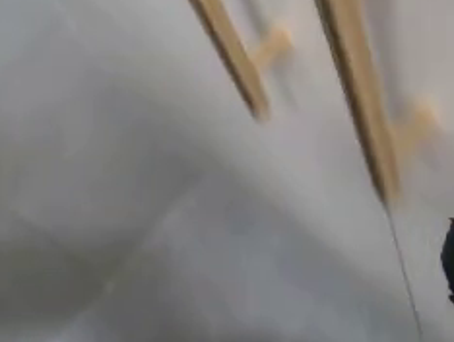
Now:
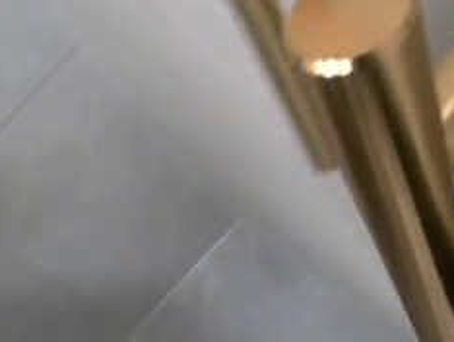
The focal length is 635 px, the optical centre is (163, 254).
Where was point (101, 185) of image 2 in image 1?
[84, 145]
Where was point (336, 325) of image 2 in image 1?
[288, 266]
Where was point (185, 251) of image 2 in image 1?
[158, 206]
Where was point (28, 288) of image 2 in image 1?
[18, 238]
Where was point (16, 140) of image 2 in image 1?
[9, 105]
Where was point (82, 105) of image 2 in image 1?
[67, 74]
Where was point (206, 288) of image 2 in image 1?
[177, 238]
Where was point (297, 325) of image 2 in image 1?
[255, 267]
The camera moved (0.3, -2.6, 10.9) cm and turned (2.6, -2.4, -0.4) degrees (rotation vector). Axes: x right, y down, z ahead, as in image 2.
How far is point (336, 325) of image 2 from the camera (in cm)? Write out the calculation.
In image 1: (288, 266)
Lens distortion: small
Without the rotation = (288, 266) rotated by (-2.6, 2.4, 0.4) degrees = (316, 296)
Shift in y = 296 − 325 = -29 px
Pixels from centre = 296 − 254 = 42 px
Depth = (focal length × move down − pixels from centre × move ahead) ÷ shift = (635 × (-2.6) − 42 × 10.9) ÷ (-29) = (-1651 − 457.8) ÷ (-29) = -2108.8 ÷ (-29) = 72.7 cm
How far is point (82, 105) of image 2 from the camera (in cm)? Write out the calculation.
In image 1: (67, 74)
Lens distortion: small
Without the rotation = (67, 74) rotated by (-2.6, 2.4, 0.4) degrees = (96, 105)
Shift in x = 96 − 82 = 14 px
Pixels from centre = 96 − 163 = -67 px
Depth = (focal length × move right − pixels from centre × move ahead) ÷ shift = (635 × 0.3 − (-67) × 10.9) ÷ 14 = (190.5 − (-730.3)) ÷ 14 = 920.8 ÷ 14 = 65.8 cm
